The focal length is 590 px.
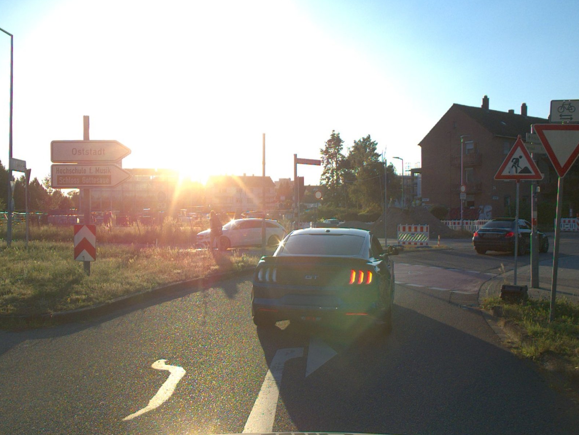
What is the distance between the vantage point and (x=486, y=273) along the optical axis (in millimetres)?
18948

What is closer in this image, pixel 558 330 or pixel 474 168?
pixel 558 330

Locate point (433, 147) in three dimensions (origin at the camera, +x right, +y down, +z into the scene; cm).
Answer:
(1645, -761, 6767)

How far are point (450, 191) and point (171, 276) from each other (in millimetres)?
54603

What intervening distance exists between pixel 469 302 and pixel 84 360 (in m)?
7.74

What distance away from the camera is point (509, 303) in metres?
10.4

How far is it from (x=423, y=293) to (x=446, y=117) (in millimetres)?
56671

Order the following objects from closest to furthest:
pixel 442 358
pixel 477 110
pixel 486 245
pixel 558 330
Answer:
pixel 442 358 → pixel 558 330 → pixel 486 245 → pixel 477 110

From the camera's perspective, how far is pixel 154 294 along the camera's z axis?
11182 mm

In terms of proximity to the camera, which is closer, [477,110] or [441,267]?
[441,267]

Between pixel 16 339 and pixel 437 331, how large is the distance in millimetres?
5884

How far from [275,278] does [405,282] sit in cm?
844

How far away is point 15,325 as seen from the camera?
26.9 ft

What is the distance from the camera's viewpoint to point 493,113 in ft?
228

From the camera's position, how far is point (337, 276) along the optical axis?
7.00 meters

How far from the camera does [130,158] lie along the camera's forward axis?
498 inches

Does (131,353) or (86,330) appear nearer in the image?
(131,353)

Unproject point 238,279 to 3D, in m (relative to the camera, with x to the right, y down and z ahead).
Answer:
(-1.31, 1.54, 15.19)

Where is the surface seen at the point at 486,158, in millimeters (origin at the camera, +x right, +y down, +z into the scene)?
(20553, -5853, 61841)

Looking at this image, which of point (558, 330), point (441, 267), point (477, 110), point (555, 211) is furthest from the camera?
point (477, 110)

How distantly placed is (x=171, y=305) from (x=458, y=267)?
11.6 m

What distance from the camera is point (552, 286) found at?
14.1 metres

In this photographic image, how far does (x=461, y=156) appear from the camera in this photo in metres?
63.3
